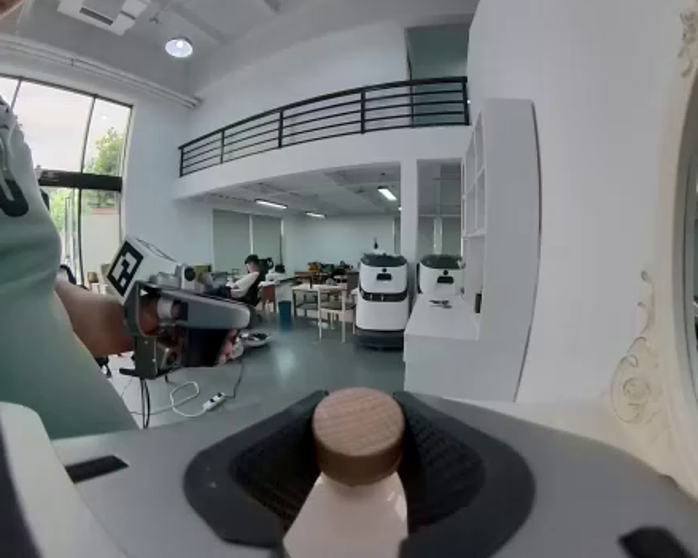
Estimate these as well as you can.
### How far away from the viewer does the surface at (306, 147) sit? Give it in m. Digits only.
3.50

### How much more distant from the viewpoint is the surface at (317, 182) than the surface at (383, 258)? Give it in m. Digits only.
1.81

### Quick one: depth of the surface at (342, 167)? Give it in m. Digits only.
3.39

### What's nearer the camera in this picture, the surface at (140, 210) or the surface at (358, 65)?
surface at (358, 65)

### Distance from the surface at (140, 210) to the surface at (306, 147)? Give it in m. Digits only.
3.91

### i need the depth for the surface at (369, 104)
Give it in m. Digits only.
3.20

